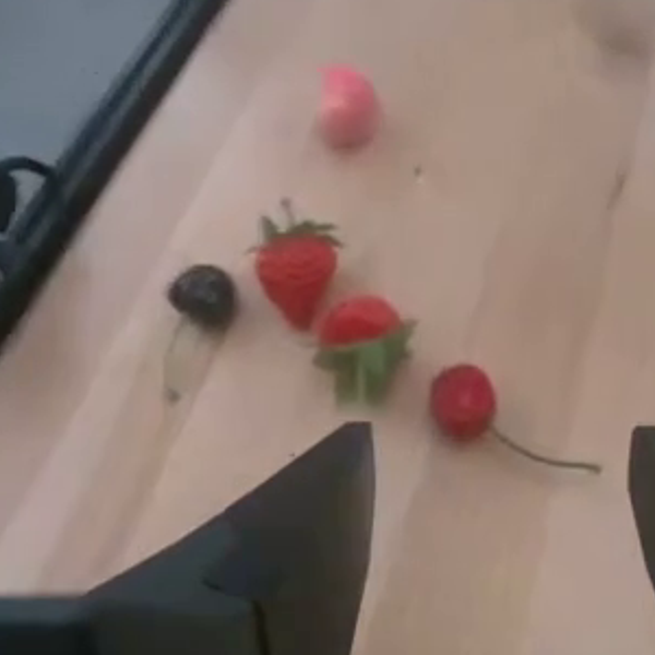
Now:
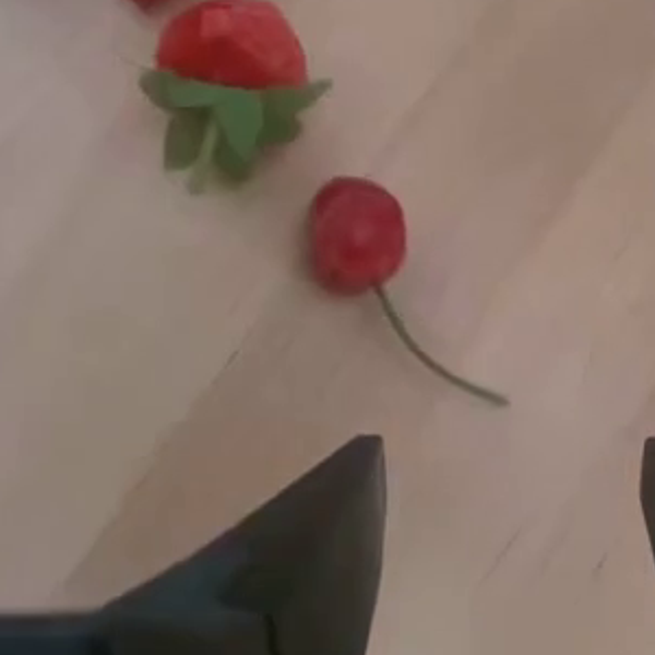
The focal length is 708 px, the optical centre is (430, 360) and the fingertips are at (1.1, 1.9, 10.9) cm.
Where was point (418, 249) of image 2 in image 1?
[504, 394]
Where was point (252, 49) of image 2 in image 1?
[367, 318]
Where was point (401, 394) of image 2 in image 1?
[530, 489]
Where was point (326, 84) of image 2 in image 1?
[415, 321]
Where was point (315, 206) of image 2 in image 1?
[432, 393]
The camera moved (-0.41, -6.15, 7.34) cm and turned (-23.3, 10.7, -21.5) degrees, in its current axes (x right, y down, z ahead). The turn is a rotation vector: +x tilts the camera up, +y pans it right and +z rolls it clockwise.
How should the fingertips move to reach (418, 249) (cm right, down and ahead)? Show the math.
In image 1: (504, 394)
Lens distortion: small
With the camera's turn undone = (504, 394) rotated by (23.3, -10.7, 21.5) degrees = (411, 102)
Disparity in y = 102 - 249 = -147 px
Pixels from centre = 102 - 360 = -258 px
Depth = (focal length × move down - pixels from centre × move ahead) / disparity = (708 × (-6.15) - (-258) × 7.34) / (-147) = (-4354.2 - (-1893.72)) / (-147) = -2460.48 / (-147) = 16.7 cm
Right of the camera = (x - centre x) × depth / focal length = (418 - 430) × 16.7 / 708 = -0.3 cm
Down from the camera = (y - centre y) × depth / focal length = (249 - 360) × 16.7 / 708 = -2.6 cm
Offset = (right, down, depth) - fingertips = (-0.3, -2.6, 16.7) - (1.1, 1.9, 10.9) = (-1.4, -4.5, 5.8) cm
Would closing now pinch that exact spot? no
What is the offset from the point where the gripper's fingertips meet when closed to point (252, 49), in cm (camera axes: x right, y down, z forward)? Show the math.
In image 1: (367, 318)
Lens distortion: small
With the camera's turn undone = (367, 318) rotated by (23.3, -10.7, 21.5) degrees = (298, -49)
Disparity in y = -49 - 49 = -98 px
Pixels from centre = -49 - 360 = -409 px
Depth = (focal length × move down - pixels from centre × move ahead) / disparity = (708 × (-6.15) - (-409) × 7.34) / (-98) = (-4354.2 - (-3002.06)) / (-98) = -1352.14 / (-98) = 13.8 cm
Right of the camera = (x - centre x) × depth / focal length = (252 - 430) × 13.8 / 708 = -3.5 cm
Down from the camera = (y - centre y) × depth / focal length = (49 - 360) × 13.8 / 708 = -6.1 cm
Offset = (right, down, depth) - fingertips = (-3.5, -6.1, 13.8) - (1.1, 1.9, 10.9) = (-4.6, -8.0, 2.9) cm
Would closing now pinch that exact spot? no
